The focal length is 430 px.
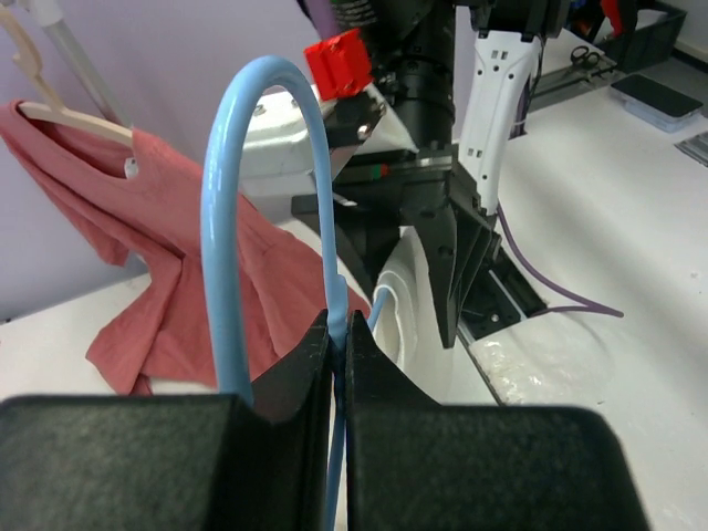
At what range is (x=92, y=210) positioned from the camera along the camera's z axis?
0.568 metres

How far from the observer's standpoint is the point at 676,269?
0.590 meters

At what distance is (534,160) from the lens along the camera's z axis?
772 mm

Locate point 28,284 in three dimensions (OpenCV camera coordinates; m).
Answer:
(-0.578, 0.028, 0.739)

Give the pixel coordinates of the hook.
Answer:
(266,77)

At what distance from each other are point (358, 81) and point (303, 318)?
0.322 m

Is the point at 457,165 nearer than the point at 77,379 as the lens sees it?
Yes

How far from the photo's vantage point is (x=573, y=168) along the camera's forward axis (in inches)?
29.30

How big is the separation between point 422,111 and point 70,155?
42.2 cm

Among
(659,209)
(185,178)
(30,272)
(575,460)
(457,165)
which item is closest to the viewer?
(575,460)

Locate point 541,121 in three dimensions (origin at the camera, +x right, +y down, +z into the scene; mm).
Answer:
(355, -291, 842)

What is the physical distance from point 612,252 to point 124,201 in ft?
2.188

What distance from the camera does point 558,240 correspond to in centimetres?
65.1

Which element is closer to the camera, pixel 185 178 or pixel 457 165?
pixel 457 165

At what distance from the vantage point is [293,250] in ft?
1.294

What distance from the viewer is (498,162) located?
0.489 metres

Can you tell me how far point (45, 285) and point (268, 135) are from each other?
2.617ft

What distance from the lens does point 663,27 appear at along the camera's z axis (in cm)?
89.4
